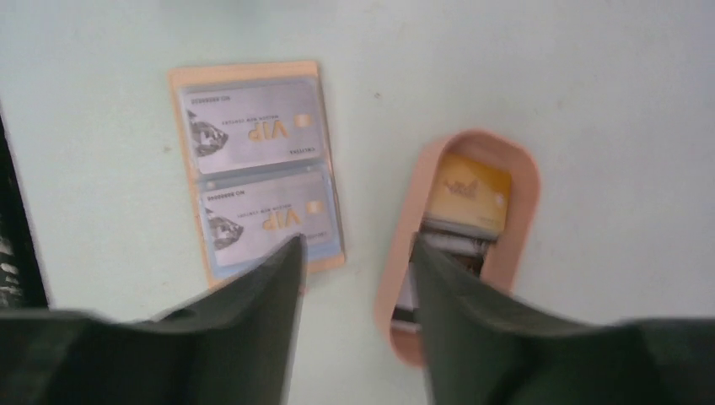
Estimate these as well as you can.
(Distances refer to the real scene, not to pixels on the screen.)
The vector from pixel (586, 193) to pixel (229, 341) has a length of 15.7 inches.
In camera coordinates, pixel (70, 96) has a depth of 9.2 inches.
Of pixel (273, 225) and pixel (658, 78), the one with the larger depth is pixel (658, 78).
